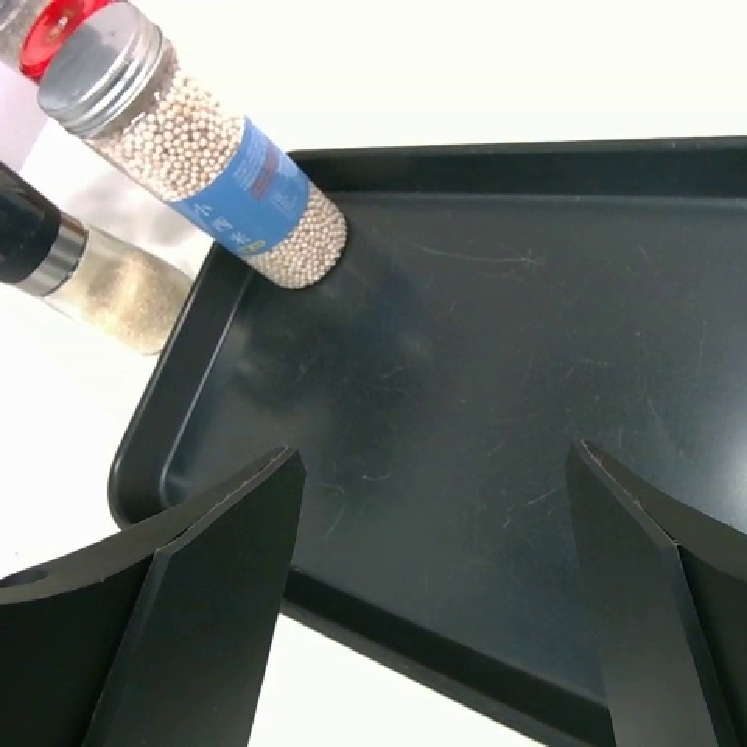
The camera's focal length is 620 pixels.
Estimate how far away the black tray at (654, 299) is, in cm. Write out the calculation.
Physical span ≈ 24.1 cm
Opposite edges: (395, 667), (638, 142)
Span in pixels = sqrt((638 - 395)^2 + (667 - 142)^2) = 579 px
Depth = focal length * physical span / span in pixels = 620 * 24.1 / 579 = 25.8 cm
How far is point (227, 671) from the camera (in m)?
0.099
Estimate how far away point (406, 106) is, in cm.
37.9
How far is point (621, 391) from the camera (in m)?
0.255
